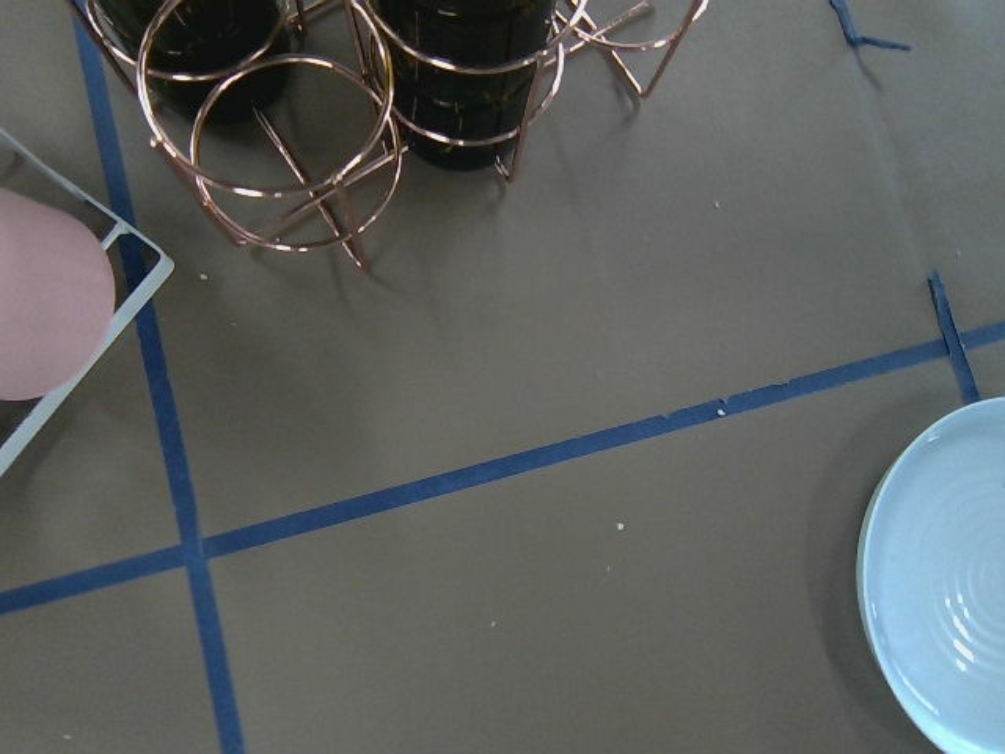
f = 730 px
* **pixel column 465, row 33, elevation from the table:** 0.114 m.
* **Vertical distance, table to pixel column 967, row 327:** 0.000 m.
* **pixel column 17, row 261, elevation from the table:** 0.103 m.
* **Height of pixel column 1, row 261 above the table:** 0.108 m.
